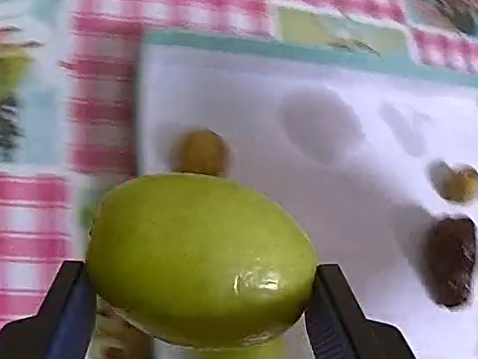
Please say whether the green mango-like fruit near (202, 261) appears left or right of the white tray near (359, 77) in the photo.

left

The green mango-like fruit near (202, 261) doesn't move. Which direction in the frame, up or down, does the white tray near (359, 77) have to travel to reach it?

down

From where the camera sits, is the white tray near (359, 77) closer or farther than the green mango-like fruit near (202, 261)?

farther

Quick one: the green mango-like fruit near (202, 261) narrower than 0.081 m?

yes

